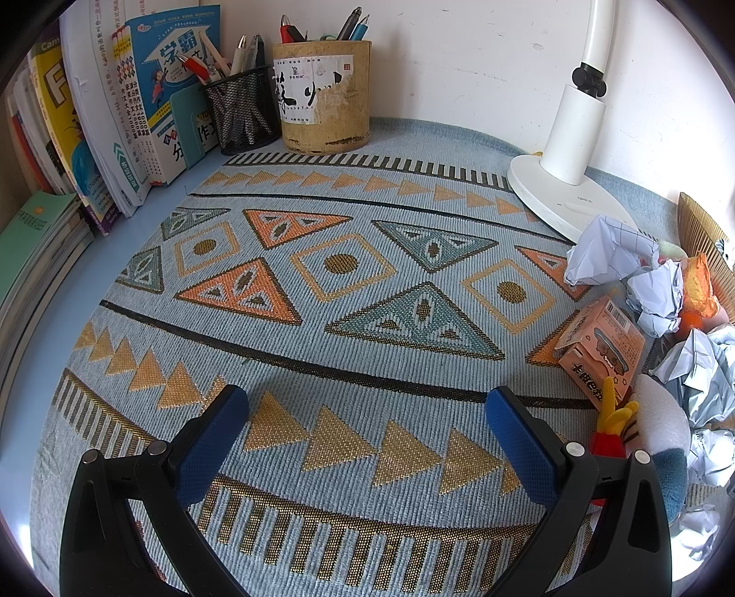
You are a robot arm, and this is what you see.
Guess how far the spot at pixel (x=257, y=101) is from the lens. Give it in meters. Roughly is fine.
approx. 0.22 meters

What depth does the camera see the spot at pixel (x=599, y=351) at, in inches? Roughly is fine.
approx. 3 inches

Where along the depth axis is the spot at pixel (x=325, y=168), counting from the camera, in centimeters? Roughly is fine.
approx. 21 centimeters

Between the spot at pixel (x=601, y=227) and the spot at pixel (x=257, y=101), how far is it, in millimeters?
approx. 315 millimeters

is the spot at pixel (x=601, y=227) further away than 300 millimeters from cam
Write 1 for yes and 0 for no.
0

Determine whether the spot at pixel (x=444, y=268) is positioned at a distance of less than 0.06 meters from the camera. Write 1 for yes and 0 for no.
0

